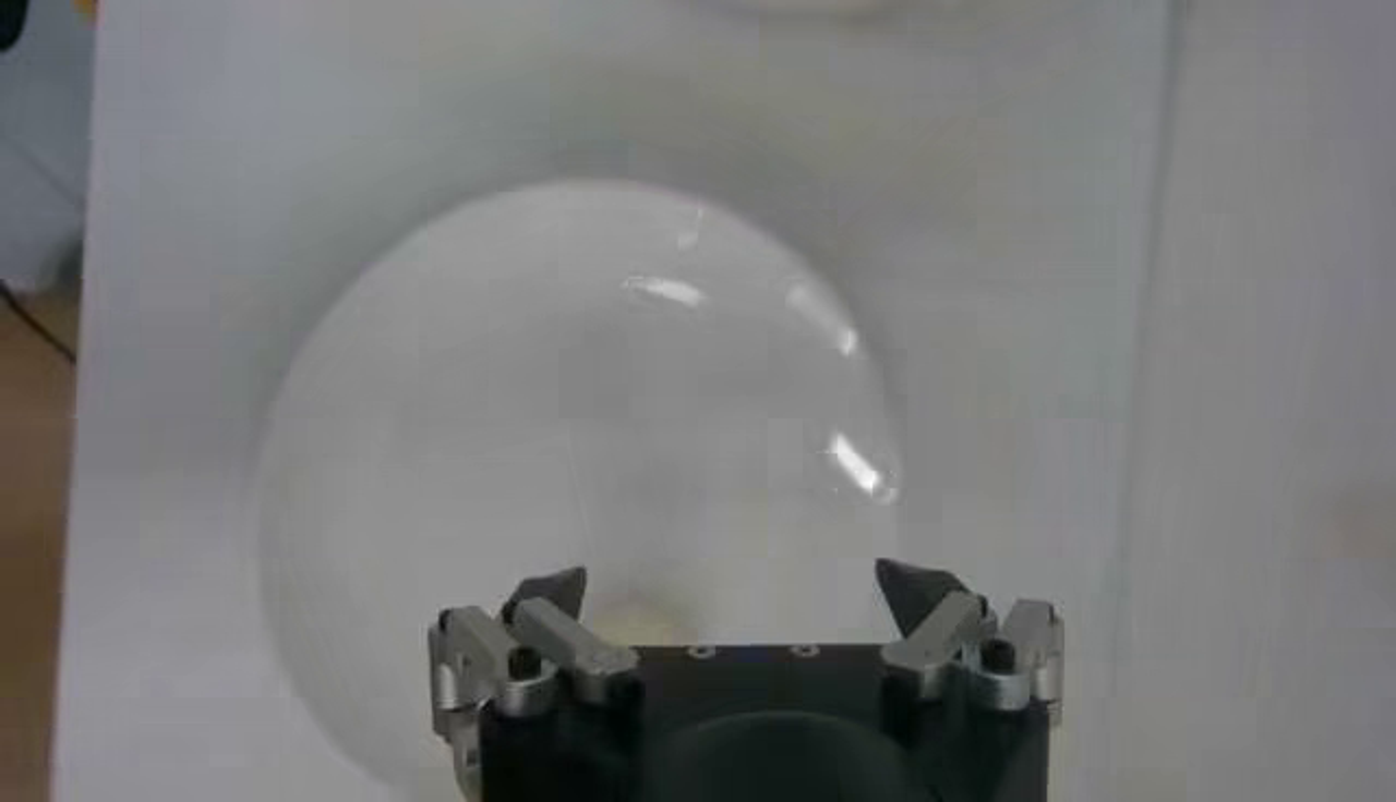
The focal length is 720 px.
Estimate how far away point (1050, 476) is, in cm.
46.6
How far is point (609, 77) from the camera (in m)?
0.357
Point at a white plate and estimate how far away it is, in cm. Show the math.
Pixel: (439, 417)
Opposite edges: (265, 574), (866, 351)
Apparent span = √((866 - 265)² + (574 - 351)²) = 641 px
Real span ≈ 30.6 cm
Distance = focal length · real span / apparent span = 720 · 30.6 / 641 = 34.4 cm
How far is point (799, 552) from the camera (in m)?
0.400
